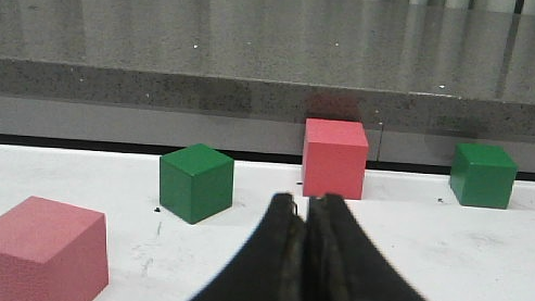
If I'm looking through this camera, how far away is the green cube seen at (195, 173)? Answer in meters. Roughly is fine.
Approx. 0.45 meters.
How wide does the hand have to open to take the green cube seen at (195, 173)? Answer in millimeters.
Approx. 63 millimeters.
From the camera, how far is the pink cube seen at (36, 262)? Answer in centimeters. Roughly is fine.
Approx. 31 centimeters.
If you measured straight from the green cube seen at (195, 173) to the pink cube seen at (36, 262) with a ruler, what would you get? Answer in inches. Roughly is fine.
Approx. 6 inches.
